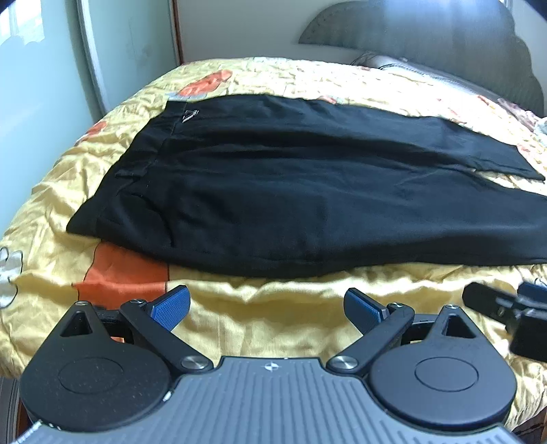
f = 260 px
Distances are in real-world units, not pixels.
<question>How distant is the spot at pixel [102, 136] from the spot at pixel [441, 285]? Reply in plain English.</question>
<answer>Estimated: 48.1cm.</answer>
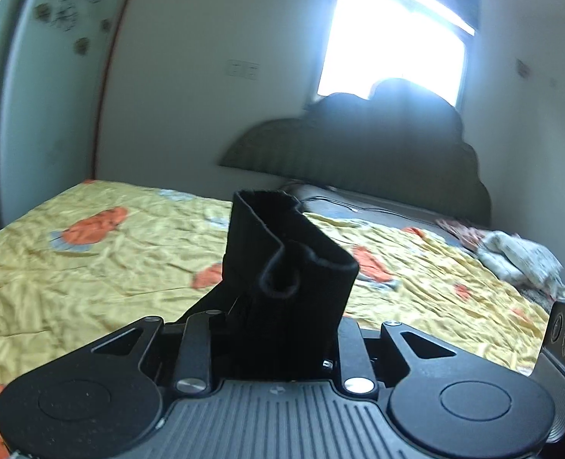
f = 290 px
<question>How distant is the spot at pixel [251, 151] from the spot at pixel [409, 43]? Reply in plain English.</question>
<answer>Estimated: 129.0cm.</answer>
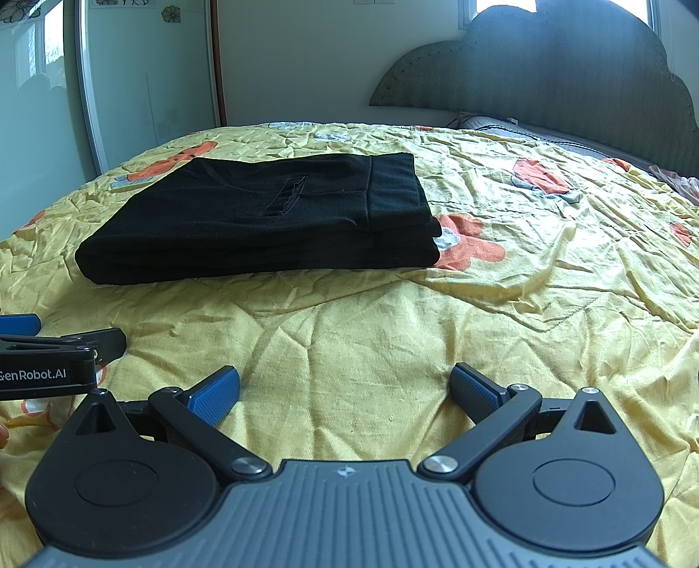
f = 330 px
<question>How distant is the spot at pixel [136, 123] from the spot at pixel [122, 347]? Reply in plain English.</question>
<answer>Estimated: 113.5cm.</answer>
